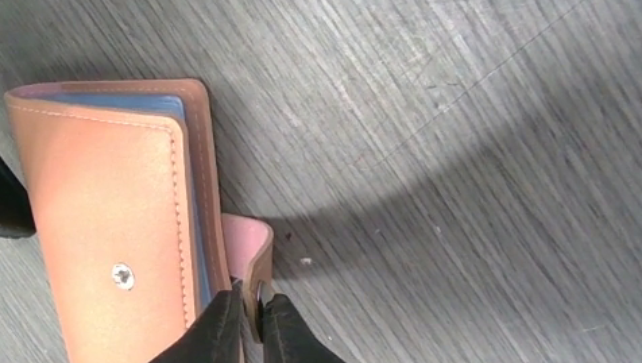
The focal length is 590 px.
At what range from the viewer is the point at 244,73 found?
0.533ft

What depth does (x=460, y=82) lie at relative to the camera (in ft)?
0.458

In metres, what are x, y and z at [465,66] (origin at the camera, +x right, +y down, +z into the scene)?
(0.032, -0.025, 0.138)

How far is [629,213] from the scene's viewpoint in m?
0.134

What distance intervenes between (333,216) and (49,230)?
96mm

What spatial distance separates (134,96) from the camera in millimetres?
166

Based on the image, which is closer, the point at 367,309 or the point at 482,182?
the point at 482,182

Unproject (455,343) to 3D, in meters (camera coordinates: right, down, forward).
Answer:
(0.037, 0.045, 0.162)

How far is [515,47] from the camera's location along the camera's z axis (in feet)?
0.435

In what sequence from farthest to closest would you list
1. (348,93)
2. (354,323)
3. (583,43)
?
1. (354,323)
2. (348,93)
3. (583,43)

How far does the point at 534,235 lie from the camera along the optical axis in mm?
144

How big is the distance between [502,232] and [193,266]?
0.084 m

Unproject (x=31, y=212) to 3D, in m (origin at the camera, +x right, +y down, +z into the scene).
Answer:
(-0.098, 0.010, 0.189)

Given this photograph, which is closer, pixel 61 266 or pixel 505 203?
pixel 505 203

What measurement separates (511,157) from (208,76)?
0.084 m

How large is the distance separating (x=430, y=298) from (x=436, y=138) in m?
0.045

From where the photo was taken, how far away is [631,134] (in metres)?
0.129

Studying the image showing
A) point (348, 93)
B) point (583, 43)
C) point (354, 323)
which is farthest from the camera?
point (354, 323)

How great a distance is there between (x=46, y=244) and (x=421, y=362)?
0.128m

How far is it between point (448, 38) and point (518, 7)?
15mm

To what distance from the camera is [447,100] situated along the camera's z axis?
0.142 m

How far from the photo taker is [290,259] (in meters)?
0.177

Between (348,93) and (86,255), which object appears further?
(86,255)
